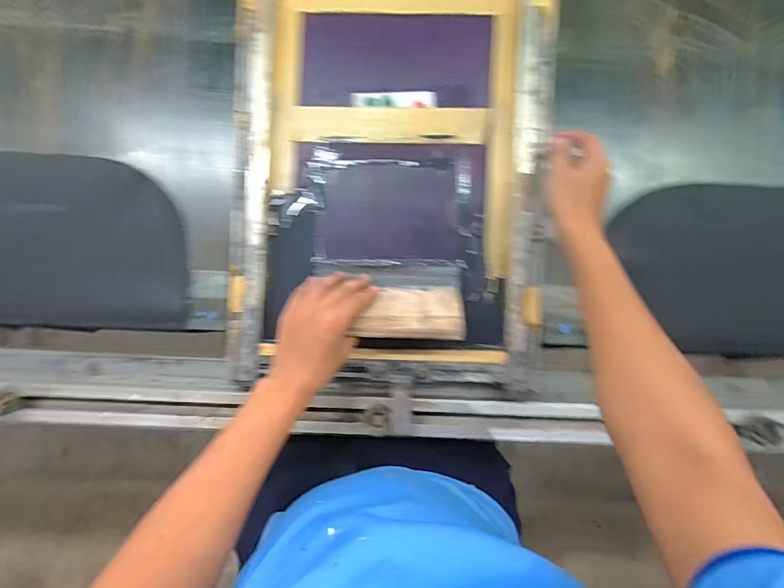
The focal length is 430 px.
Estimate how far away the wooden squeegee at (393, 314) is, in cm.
54.0
